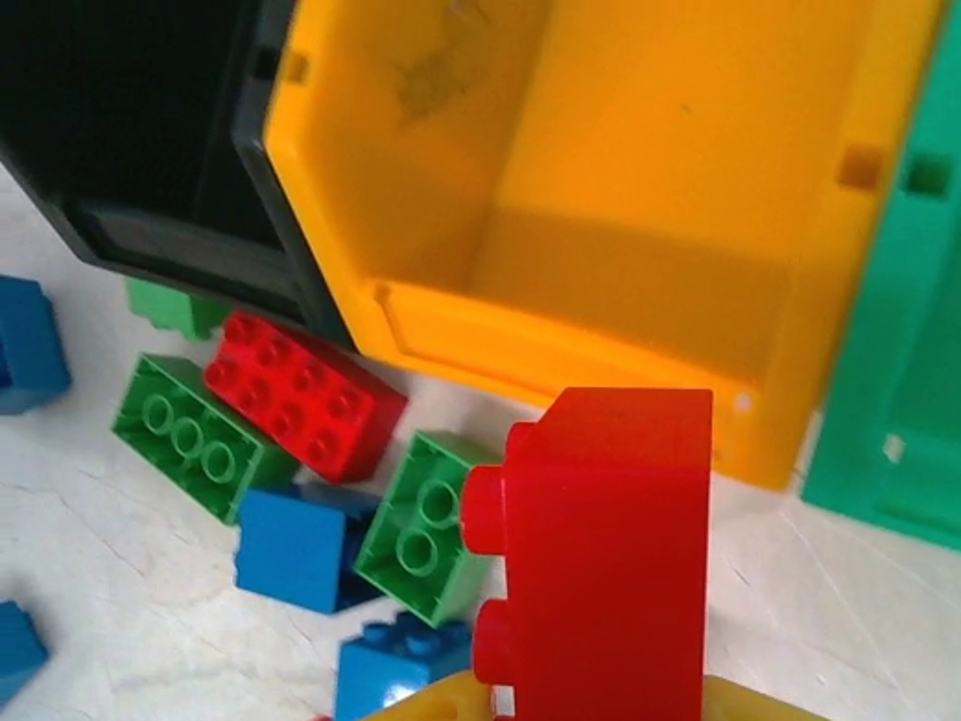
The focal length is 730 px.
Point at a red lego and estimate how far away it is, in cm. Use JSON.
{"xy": [593, 508], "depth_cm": 6.6}
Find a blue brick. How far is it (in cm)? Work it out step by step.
Position in the image: (301, 530)
Opposite edges: (307, 485), (307, 607)
Span in pixels = 607 - 485 = 122 px
Real span ≈ 3.8 cm
Depth = focal length * real span / span in pixels = 730 * 3.8 / 122 = 22.7 cm
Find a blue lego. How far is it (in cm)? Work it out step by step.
Position in the image: (34, 377)
Opposite edges: (35, 283), (35, 406)
Span in pixels = 406 - 283 = 123 px
Real span ≈ 5.1 cm
Depth = focal length * real span / span in pixels = 730 * 5.1 / 123 = 30.3 cm
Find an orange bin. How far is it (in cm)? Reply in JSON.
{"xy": [556, 194], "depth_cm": 21.0}
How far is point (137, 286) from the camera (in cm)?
24.3
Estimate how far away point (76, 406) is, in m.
0.293
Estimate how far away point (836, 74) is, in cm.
18.3
